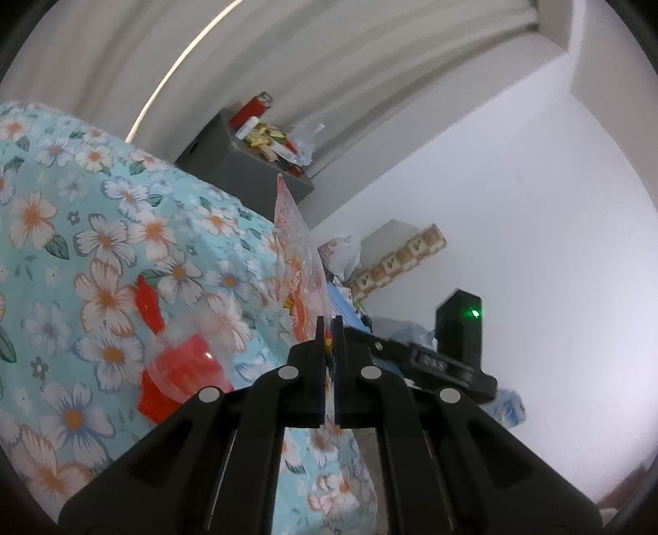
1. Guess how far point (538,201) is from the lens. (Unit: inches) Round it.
Approx. 50 in
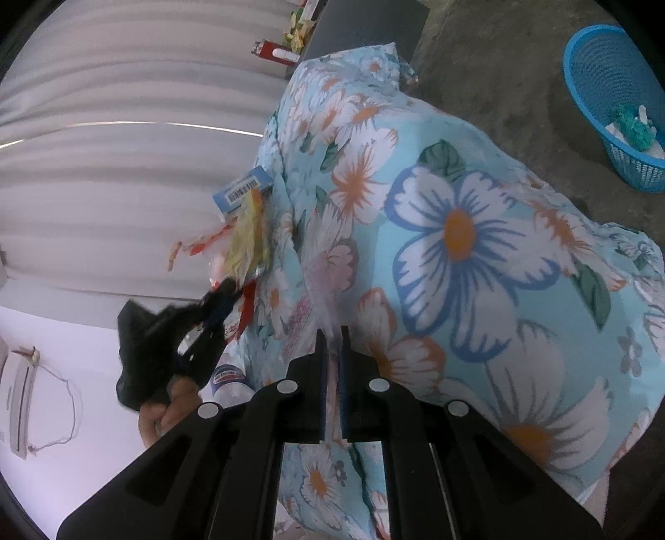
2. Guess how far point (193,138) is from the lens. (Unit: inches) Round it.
Approx. 35 in
